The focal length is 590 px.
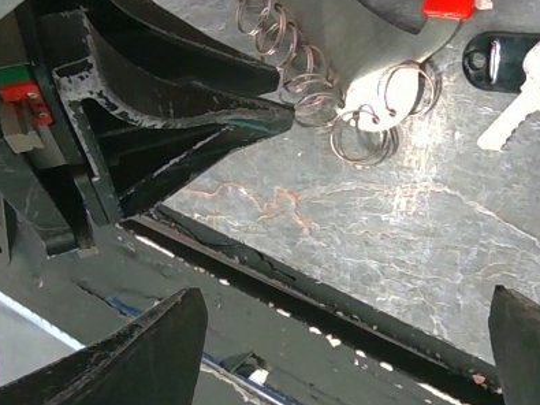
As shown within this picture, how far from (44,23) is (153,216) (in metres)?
0.231

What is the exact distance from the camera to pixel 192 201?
34.2 centimetres

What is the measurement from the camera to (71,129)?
0.537ft

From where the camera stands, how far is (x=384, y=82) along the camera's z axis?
0.248m

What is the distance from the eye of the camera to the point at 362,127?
0.850 feet

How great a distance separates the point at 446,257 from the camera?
0.257 m

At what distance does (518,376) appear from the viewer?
11.7 centimetres

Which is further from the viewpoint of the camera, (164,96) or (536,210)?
(536,210)

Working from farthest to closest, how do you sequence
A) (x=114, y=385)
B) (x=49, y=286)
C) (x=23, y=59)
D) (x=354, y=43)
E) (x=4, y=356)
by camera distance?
(x=4, y=356)
(x=49, y=286)
(x=354, y=43)
(x=23, y=59)
(x=114, y=385)

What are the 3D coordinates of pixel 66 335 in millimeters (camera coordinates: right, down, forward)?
(-151, 101, 465)

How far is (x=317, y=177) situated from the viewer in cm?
28.5

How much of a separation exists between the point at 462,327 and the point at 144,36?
18.2 centimetres

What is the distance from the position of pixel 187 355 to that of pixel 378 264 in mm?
159

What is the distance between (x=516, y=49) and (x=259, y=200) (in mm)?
150

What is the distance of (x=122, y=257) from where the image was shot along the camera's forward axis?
0.396 m

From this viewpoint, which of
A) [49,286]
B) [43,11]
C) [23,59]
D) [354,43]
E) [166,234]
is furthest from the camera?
[49,286]

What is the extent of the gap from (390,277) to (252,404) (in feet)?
0.457

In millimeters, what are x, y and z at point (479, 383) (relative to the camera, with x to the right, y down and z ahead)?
(102, 89, 274)

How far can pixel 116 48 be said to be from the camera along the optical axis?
0.197 meters

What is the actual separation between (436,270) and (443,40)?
10.1 cm

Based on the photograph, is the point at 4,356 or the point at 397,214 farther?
the point at 4,356

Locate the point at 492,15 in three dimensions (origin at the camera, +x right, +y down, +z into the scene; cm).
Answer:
(8.3, -7.0, 21.4)
